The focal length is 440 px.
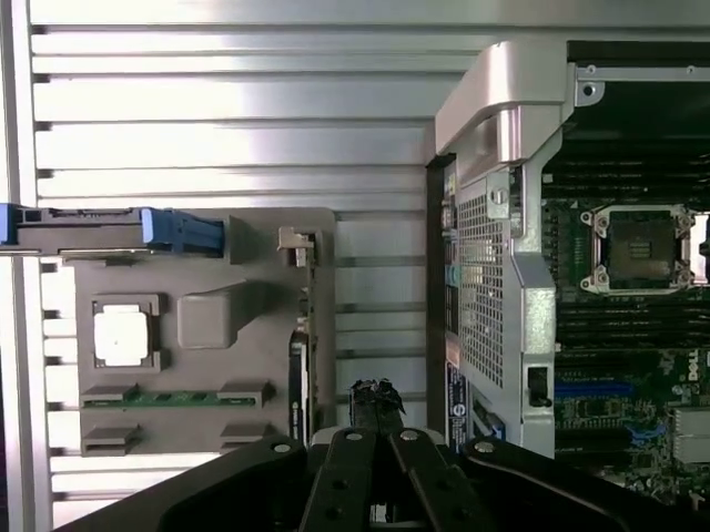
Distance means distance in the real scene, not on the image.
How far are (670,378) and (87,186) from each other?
20.69 inches

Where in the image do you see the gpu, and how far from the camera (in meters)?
(297, 380), 0.298 meters

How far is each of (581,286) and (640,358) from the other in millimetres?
81

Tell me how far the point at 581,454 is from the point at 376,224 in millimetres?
263

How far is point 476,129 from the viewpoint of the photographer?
0.25 meters

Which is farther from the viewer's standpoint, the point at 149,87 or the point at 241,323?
the point at 149,87

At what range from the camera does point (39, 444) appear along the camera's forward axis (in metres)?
0.38

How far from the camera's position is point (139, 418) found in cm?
36.8

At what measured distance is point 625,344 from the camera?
365mm

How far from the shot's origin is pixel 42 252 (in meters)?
0.22

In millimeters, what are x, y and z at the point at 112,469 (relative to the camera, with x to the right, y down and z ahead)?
(-212, 174, 379)

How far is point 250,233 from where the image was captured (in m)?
0.37

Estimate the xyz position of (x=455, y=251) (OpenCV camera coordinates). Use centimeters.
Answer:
(7.7, -1.5, 33.2)

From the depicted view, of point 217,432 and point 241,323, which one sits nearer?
point 241,323

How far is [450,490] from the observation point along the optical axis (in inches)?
3.19

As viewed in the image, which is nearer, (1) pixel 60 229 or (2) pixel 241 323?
(1) pixel 60 229

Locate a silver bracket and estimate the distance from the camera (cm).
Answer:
(293, 243), 25.0 cm

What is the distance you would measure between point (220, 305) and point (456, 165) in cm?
20.0

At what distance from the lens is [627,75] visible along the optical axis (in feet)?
0.69
